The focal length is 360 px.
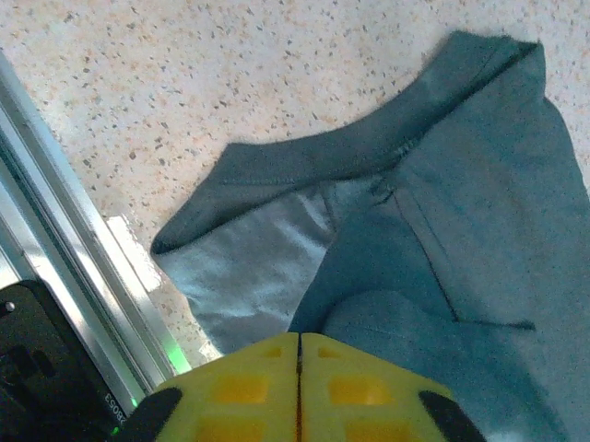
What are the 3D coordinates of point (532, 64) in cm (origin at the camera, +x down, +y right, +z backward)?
(-9.0, 13.7, -20.5)

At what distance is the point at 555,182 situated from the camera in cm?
21.8

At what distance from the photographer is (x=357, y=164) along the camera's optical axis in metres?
0.205

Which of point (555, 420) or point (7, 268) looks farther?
point (555, 420)

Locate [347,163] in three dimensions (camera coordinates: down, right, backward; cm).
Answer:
(-3.3, 3.0, -20.5)

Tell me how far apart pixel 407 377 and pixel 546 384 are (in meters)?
0.221

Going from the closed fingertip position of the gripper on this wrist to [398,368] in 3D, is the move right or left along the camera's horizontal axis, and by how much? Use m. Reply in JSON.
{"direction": "right", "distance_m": 0.019}

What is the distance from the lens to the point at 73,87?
0.189 metres

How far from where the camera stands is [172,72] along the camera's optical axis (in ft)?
0.636

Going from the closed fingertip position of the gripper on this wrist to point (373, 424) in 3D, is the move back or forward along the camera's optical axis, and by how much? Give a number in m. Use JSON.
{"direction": "back", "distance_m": 0.036}

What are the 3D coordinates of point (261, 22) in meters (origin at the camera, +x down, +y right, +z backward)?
(-0.109, -0.019, -0.197)

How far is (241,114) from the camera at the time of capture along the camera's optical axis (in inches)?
7.85

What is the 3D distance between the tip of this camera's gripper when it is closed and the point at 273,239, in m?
0.105

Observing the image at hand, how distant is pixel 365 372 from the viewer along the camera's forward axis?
0.070 m

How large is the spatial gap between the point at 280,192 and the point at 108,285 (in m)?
0.110

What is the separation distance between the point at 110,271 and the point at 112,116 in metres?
0.085

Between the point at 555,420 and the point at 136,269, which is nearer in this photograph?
the point at 136,269

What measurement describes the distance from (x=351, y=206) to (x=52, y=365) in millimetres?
184

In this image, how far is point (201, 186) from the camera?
0.197 m

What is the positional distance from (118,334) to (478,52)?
268 millimetres

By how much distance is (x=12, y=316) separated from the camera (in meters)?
0.186

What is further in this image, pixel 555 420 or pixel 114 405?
pixel 555 420

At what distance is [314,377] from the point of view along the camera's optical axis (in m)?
0.067

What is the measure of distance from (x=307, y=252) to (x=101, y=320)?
12.6 cm

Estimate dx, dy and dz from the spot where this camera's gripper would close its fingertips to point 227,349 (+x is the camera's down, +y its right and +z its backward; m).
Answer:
(0.038, -0.039, -0.109)
